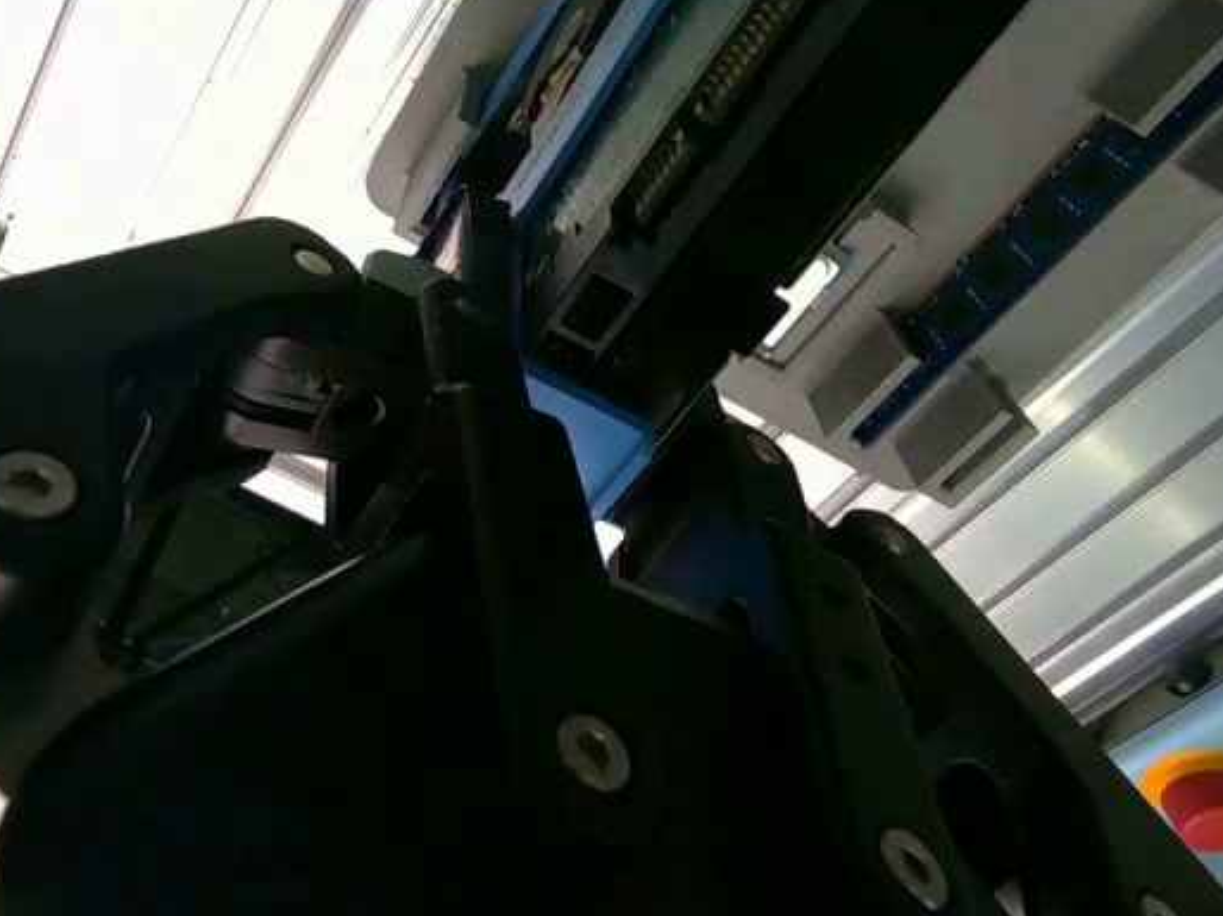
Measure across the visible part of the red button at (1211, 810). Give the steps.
Physical size ≈ 2.7 cm
Opposite edges: (1211, 772), (1211, 850)
Size in the image = 850 - 772 = 78 px
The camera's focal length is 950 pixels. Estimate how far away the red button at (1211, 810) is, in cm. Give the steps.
Depth = focal length · physical size / size in the image = 950 · 2.7 / 78 = 32.9 cm
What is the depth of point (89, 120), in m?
0.264
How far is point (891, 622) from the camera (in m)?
0.110
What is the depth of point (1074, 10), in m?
0.229
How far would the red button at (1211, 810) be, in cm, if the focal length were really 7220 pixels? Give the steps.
Depth = focal length · physical size / size in the image = 7220 · 2.7 / 78 = 249.9 cm
